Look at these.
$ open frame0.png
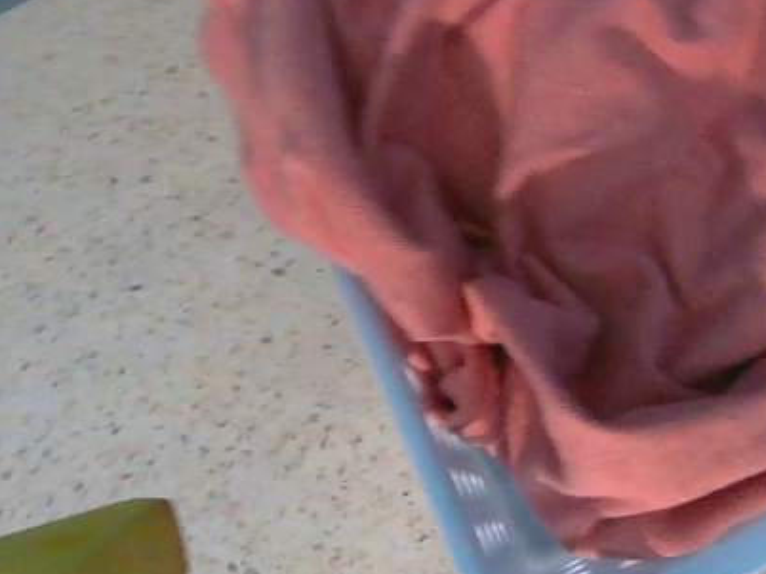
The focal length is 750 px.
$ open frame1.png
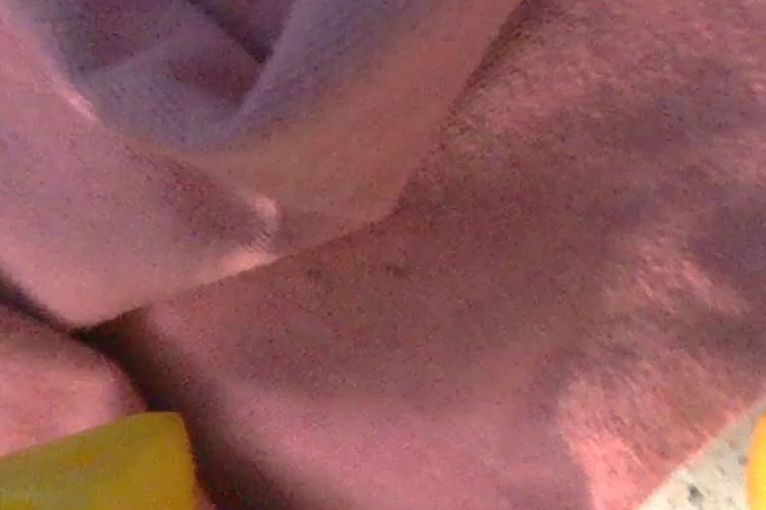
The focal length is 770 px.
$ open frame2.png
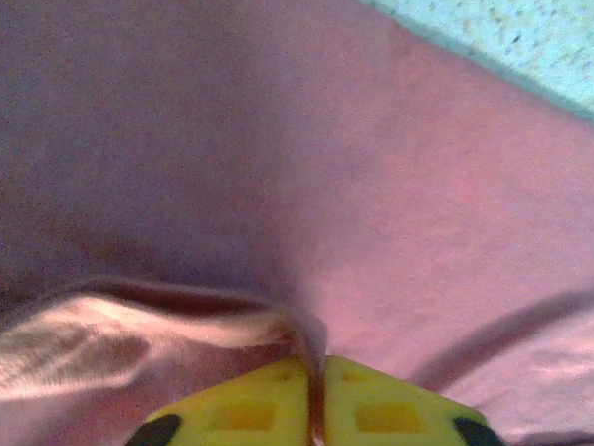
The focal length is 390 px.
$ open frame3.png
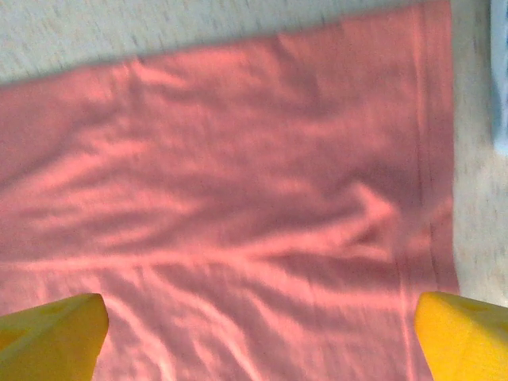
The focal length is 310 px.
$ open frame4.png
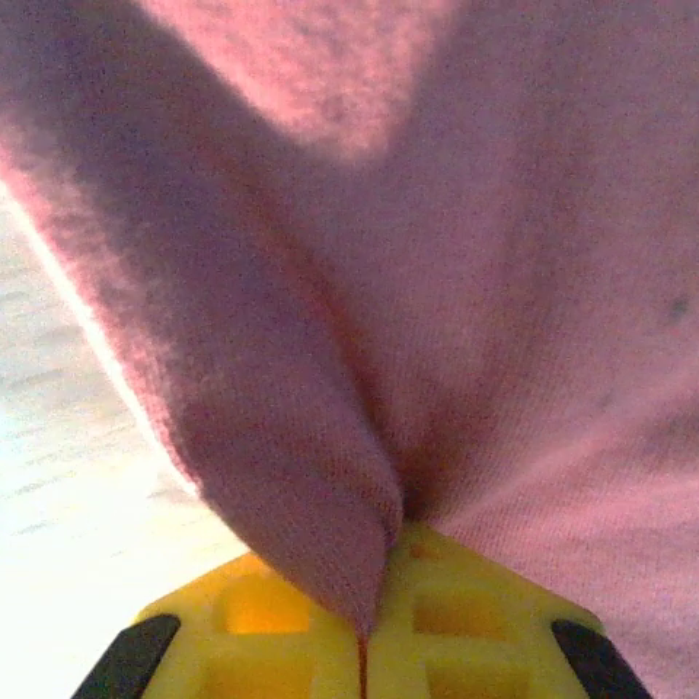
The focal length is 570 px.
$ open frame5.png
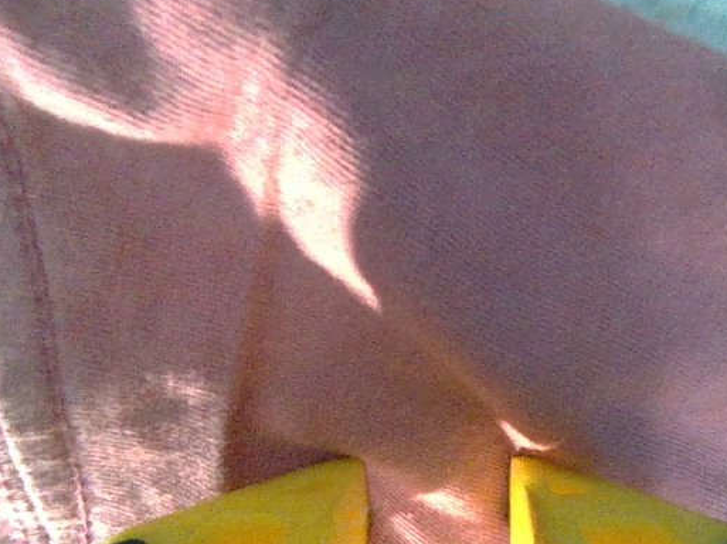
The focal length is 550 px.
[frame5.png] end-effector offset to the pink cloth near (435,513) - right by 0.0 cm, down by 0.4 cm, back by 0.2 cm
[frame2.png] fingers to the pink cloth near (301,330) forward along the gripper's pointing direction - 2.4 cm
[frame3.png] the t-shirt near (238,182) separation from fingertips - 12.3 cm
